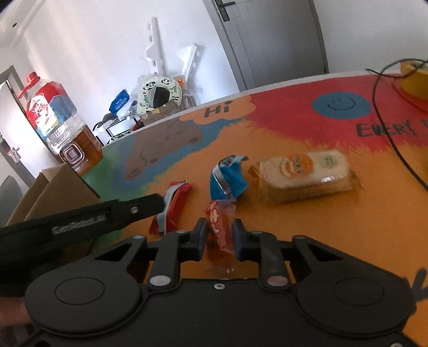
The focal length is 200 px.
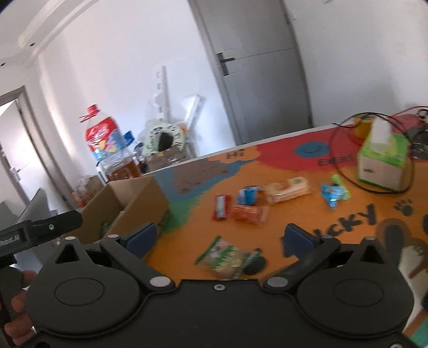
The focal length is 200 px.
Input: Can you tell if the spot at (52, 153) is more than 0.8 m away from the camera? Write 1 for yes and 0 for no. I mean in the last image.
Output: 1
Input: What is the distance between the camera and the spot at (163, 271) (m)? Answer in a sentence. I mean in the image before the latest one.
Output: The camera sees the spot at (163, 271) at a depth of 0.062 m.
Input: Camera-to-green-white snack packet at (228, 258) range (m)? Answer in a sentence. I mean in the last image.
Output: Measured from the camera, the green-white snack packet at (228, 258) is 0.263 m away.
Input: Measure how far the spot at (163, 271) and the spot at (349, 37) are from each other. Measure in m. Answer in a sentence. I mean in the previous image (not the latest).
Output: From the spot at (163, 271) to the spot at (349, 37) it is 1.459 m.
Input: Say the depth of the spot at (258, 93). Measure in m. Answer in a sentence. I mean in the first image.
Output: The scene depth at the spot at (258, 93) is 0.356 m.
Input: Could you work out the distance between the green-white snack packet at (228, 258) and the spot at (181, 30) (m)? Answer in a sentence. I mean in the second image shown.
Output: The segment joining the green-white snack packet at (228, 258) and the spot at (181, 30) has a length of 1.983 m.
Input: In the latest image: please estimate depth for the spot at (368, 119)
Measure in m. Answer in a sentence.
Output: From the lens, the spot at (368, 119) is about 0.416 m away.
